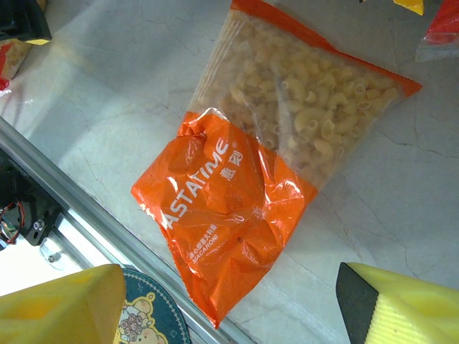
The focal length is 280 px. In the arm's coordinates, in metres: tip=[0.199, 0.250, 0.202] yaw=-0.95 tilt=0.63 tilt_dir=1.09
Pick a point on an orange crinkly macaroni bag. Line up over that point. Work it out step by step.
Orange crinkly macaroni bag: at (237, 208)
Going straight down, the gripper lands at: (286, 230)
Offset right in the image ≈ -0.046 m
Offset up in the image ≈ 0.018 m
Image right, in the arm's axes = (cos(yaw), sin(yaw)) = (cos(-0.95), sin(-0.95)) = (0.582, -0.813)
Image up, in the arm's axes = (-sin(yaw), cos(yaw)) = (0.813, 0.582)
Move = offset right × image right + offset up × image up = -0.046 × (0.582, -0.813) + 0.018 × (0.813, 0.582) = (-0.012, 0.048) m
Goal = tip + move = (0.199, 0.250) + (-0.012, 0.048) = (0.187, 0.298) m
Length of the move = √((-0.012)² + 0.048²) = 0.049 m
Already lined up (within 0.02 m)? 0.049 ≥ 0.02, so no
